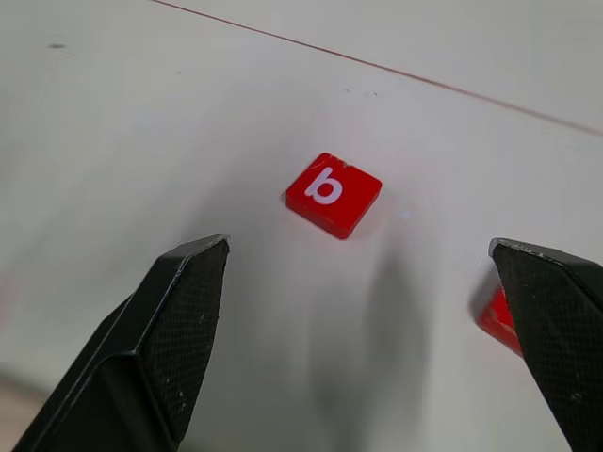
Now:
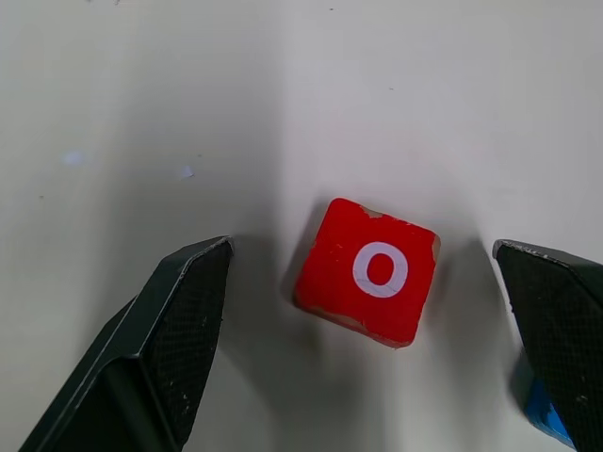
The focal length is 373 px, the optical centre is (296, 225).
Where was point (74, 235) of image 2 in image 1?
[300, 237]
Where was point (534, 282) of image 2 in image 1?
on the gripper
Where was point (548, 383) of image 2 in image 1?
on the gripper
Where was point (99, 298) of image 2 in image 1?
[311, 282]
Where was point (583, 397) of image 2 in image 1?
on the gripper
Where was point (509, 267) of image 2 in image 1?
on the gripper
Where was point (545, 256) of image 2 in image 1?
on the gripper
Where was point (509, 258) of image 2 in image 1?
on the gripper
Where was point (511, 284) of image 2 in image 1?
on the gripper
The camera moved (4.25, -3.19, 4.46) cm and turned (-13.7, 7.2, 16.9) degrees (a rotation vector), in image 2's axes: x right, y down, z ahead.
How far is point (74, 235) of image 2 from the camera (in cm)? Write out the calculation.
Match in image 1: (300, 237)
Lens distortion: small
Corrected for the turn = (300, 237) rotated by (13.7, -7.2, -16.9) degrees = (243, 153)
Disparity in x = 243 - 74 = 169 px
Pixels from centre = 243 - 296 = -53 px
Depth = (focal length · move right - pixels from centre · move ahead) / disparity = (373 · 4.25 - (-53) · 4.46) / 169 = (1585.25 - (-236.38)) / 169 = 1821.63 / 169 = 10.8 cm
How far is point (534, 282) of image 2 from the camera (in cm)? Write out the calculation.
Match in image 1: it moves with the camera, so can't triangulate
Depth by eye ≈ 8.2 cm
